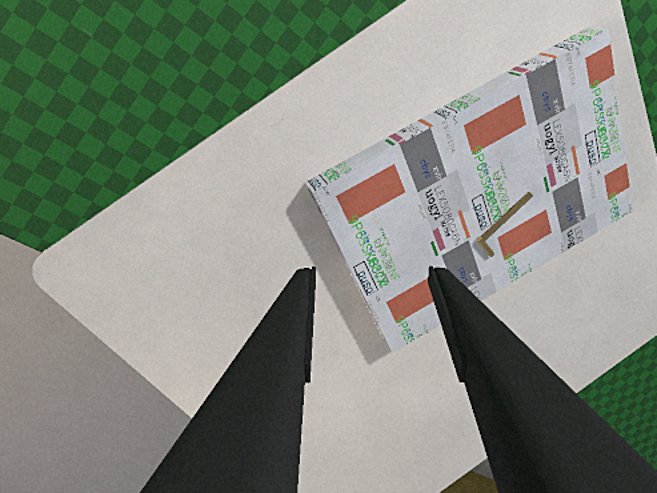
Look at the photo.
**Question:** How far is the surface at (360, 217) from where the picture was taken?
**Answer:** ~33.6 centimeters

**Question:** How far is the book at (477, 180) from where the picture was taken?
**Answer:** ~35.0 centimeters

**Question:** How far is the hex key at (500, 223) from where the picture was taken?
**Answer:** ~36.7 centimeters

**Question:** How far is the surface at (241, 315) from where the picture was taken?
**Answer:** ~35.9 centimeters

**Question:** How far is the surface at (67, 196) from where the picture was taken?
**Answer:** ~29.3 centimeters

